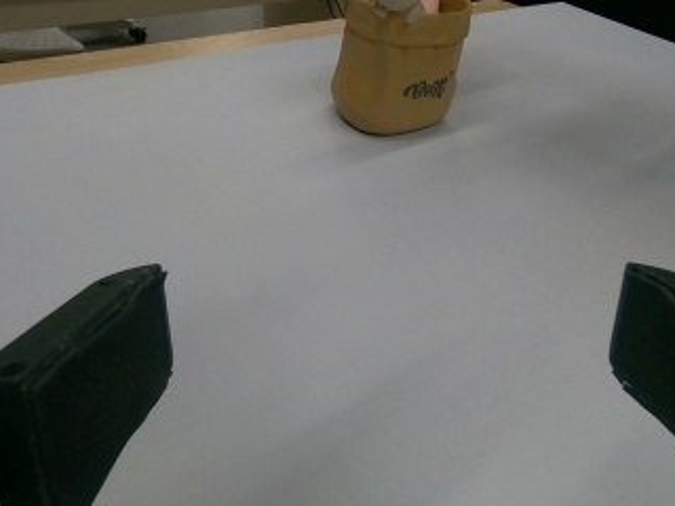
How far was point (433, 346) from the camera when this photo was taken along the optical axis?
187 mm

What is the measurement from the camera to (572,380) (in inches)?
7.11

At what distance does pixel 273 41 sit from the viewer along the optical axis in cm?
44.7

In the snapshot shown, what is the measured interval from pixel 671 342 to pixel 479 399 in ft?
0.344

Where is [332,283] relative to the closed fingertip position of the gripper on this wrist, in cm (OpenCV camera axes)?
(-1.3, 0.6, 9.5)

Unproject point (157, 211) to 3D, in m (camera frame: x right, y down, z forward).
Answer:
(-0.092, -0.021, 0.235)

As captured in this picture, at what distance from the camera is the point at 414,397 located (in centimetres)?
17.0

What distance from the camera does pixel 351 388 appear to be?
0.559 feet

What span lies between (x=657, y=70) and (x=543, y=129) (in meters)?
0.218

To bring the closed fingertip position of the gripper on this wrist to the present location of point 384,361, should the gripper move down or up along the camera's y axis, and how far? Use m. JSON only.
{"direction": "down", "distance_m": 0.035}

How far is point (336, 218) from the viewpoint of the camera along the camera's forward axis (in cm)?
24.2

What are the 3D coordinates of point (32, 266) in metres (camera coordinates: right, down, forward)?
(-0.134, 0.006, 0.202)

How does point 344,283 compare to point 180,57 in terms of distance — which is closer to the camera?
point 344,283

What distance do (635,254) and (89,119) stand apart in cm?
33.7

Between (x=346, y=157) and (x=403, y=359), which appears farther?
(x=346, y=157)

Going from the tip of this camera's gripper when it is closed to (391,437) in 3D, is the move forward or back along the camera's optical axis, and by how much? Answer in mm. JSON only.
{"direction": "forward", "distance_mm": 44}

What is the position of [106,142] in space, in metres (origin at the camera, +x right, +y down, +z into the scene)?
(-0.140, -0.067, 0.279)

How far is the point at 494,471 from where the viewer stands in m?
0.152

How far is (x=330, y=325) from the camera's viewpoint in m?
0.191

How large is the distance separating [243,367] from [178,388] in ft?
0.079

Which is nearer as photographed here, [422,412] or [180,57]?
[422,412]

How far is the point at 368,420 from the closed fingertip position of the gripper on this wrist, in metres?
0.071

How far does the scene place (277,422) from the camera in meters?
0.159

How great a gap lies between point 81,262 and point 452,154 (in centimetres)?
22.3

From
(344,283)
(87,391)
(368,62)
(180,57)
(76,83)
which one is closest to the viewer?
(87,391)

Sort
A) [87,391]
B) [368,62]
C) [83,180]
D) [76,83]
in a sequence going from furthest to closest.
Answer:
[76,83] > [368,62] > [83,180] > [87,391]

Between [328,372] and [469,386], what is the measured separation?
0.179ft
